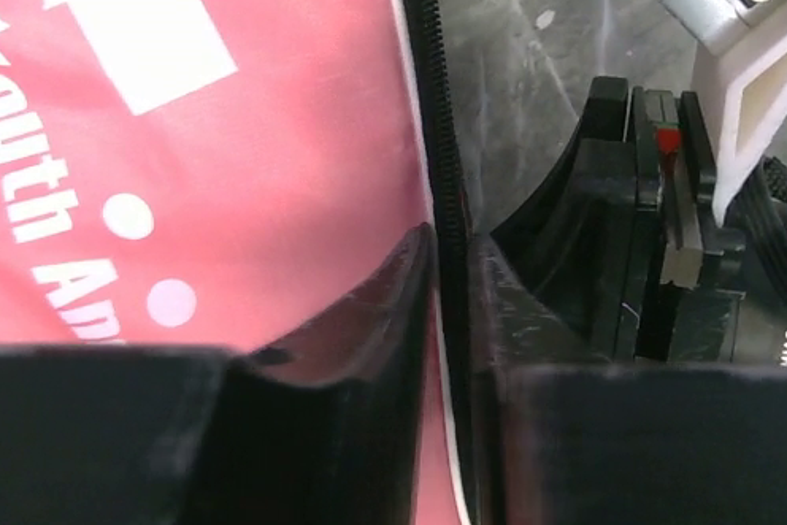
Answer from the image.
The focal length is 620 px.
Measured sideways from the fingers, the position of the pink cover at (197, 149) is 62 mm left.
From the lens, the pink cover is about 149 mm away.
